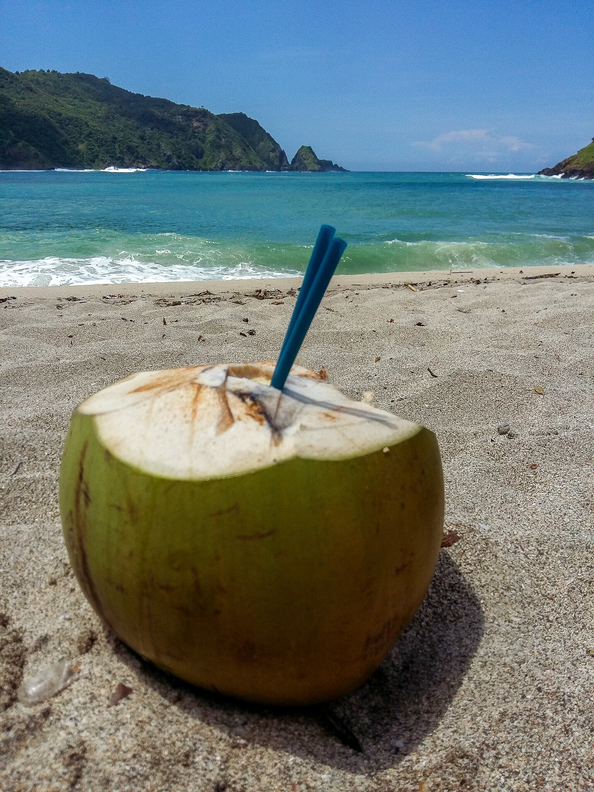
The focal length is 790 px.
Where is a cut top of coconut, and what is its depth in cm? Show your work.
Pixel: (234, 420)
Edges: (77, 410), (419, 427)
Apparent size = sqrt((419 - 77)^2 + (427 - 410)^2) = 342 px
Physical size: about 15.0 cm
Depth = focal length * physical size / apparent size = 790 * 15.0 / 342 = 34.6 cm
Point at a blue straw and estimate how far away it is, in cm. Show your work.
Pixel: (306, 313)
Edges: (273, 387), (340, 240)
Apparent size = sqrt((340 - 273)^2 + (387 - 240)^2) = 162 px
Physical size: about 7.1 cm
Depth = focal length * physical size / apparent size = 790 * 7.1 / 162 = 34.6 cm
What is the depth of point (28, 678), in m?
0.389
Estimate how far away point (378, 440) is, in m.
0.338
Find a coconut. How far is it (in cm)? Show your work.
Pixel: (250, 527)
Edges: (63, 464), (427, 584)
Apparent size = sqrt((427 - 63)^2 + (584 - 464)^2) = 383 px
Physical size: about 16.1 cm
Depth = focal length * physical size / apparent size = 790 * 16.1 / 383 = 33.2 cm
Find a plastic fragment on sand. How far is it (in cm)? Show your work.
Pixel: (46, 683)
Edges: (18, 699), (72, 668)
Apparent size = sqrt((72 - 18)^2 + (699 - 668)^2) = 62 px
Physical size: about 3.1 cm
Depth = focal length * physical size / apparent size = 790 * 3.1 / 62 = 39.5 cm
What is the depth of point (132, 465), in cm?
32.6
